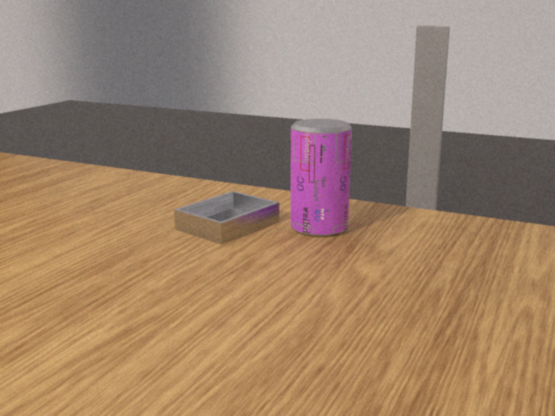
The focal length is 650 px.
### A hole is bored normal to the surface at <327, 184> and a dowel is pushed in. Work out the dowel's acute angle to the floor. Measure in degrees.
0

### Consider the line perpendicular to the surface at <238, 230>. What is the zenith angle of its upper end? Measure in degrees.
90

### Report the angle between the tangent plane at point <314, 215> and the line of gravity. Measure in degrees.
0

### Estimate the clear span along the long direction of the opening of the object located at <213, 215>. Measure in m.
0.09

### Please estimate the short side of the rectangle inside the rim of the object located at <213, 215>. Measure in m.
0.07

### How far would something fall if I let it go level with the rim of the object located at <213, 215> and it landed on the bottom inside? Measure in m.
0.02

